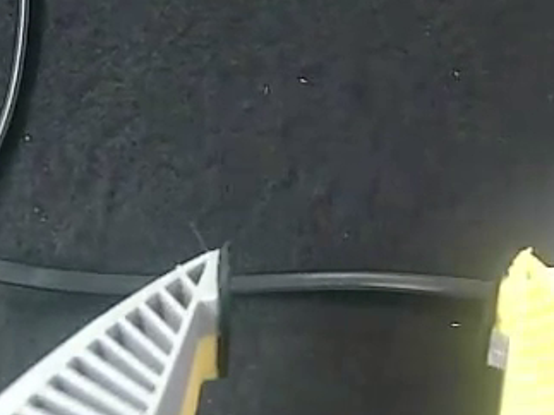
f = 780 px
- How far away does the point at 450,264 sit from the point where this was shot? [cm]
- Somewhere near 19.1 centimeters.
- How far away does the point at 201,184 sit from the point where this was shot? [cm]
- Somewhere near 19.8 centimeters.
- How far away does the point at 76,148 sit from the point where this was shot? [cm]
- Somewhere near 20.2 centimeters.
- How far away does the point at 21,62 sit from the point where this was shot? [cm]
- Somewhere near 20.9 centimeters.
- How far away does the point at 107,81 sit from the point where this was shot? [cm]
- Somewhere near 20.9 centimeters.
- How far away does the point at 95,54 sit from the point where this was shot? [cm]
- Somewhere near 21.2 centimeters.
